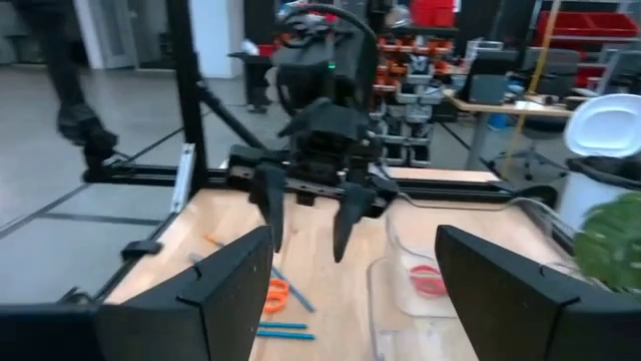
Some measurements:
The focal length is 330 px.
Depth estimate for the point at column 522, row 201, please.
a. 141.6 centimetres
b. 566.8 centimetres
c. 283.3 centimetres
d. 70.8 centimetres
d.
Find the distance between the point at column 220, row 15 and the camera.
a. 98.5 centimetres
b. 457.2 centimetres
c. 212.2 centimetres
b.
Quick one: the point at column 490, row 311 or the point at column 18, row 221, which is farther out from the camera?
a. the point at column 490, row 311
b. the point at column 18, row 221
b.
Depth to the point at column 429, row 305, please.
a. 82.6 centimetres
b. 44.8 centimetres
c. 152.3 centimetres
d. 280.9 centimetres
b.
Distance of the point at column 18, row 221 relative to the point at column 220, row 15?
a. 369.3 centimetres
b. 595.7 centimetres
a.
